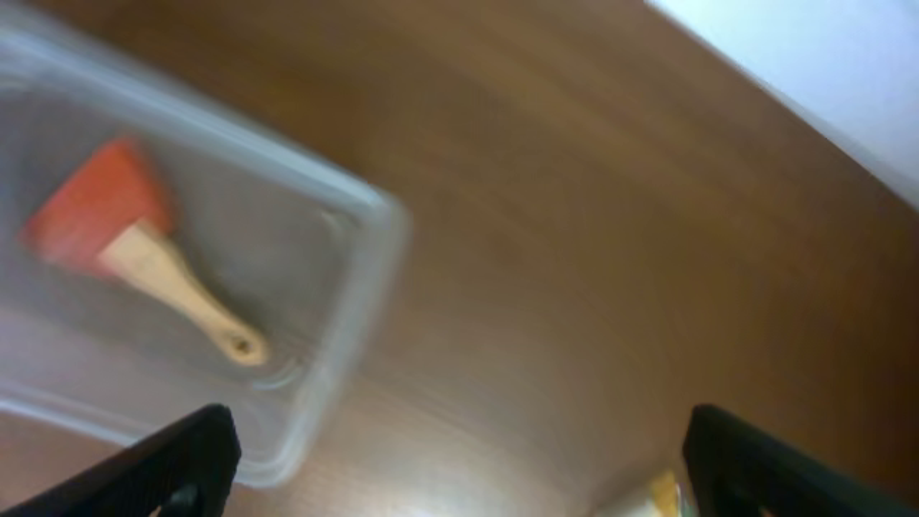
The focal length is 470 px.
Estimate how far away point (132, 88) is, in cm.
33.9
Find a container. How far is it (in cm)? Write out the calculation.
Position in the image: (292, 234)
Edge pixels: (58, 424), (217, 105)
Size in pixels = √((217 − 58)² + (424 − 105)²) = 356 px
Actual size ≈ 25.9 cm
Depth = focal length × actual size ÷ size in pixels = 470 × 25.9 ÷ 356 = 34.2 cm
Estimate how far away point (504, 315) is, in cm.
40.3
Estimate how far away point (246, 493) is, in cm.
36.1
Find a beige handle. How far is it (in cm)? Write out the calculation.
Position in the image: (141, 257)
Edge pixels: (117, 237), (266, 356)
Size in pixels = √((266 − 117)² + (356 − 237)²) = 191 px
Actual size ≈ 13.5 cm
Depth = focal length × actual size ÷ size in pixels = 470 × 13.5 ÷ 191 = 33.2 cm
